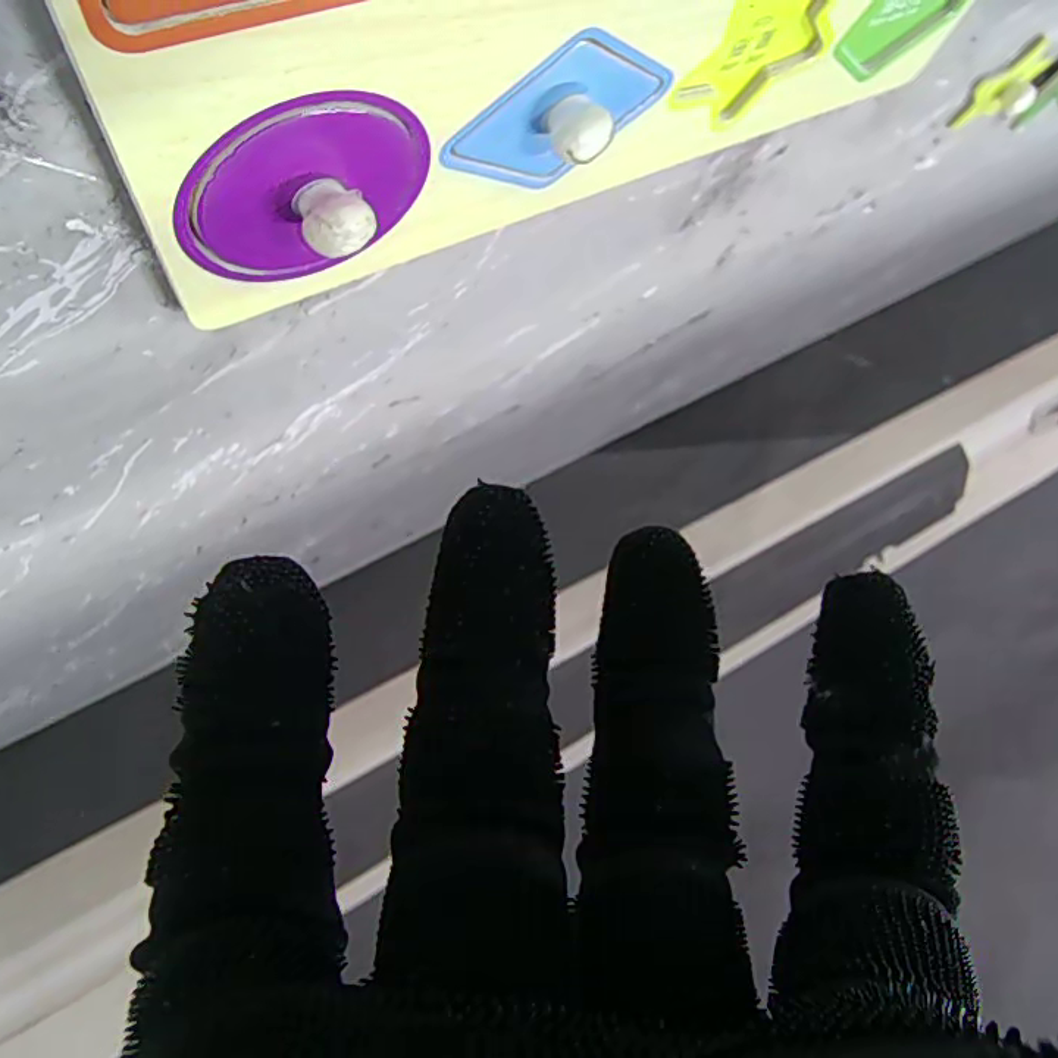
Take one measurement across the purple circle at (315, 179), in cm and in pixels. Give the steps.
True span ≈ 4.9 cm
Edges: (177, 237), (425, 135)
Span in the image = √((425 − 177)² + (237 − 135)²) = 268 px
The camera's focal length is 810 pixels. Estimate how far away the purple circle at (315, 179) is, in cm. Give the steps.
Depth = focal length × true span / span in the image = 810 × 4.9 / 268 = 14.8 cm
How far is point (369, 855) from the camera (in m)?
0.454
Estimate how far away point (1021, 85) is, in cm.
32.2
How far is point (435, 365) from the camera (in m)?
0.269
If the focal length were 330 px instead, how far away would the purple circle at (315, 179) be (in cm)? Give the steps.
Depth = focal length × true span / span in the image = 330 × 4.9 / 268 = 6.0 cm
